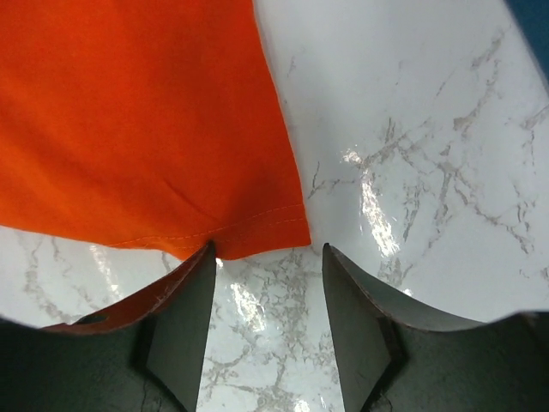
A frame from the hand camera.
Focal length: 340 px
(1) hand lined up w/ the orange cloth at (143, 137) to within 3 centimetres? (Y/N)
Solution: N
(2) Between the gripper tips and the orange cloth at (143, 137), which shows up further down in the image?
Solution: the gripper tips
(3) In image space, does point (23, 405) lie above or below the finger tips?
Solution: below
